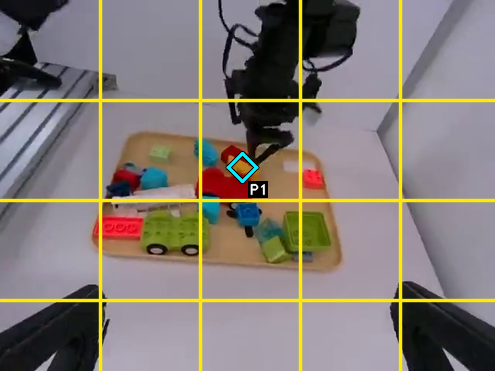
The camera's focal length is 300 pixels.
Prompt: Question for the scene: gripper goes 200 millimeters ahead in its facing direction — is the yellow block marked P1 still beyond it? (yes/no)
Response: Yes.

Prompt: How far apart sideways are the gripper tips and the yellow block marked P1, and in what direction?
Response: Estimate: 13 millimeters to the left.

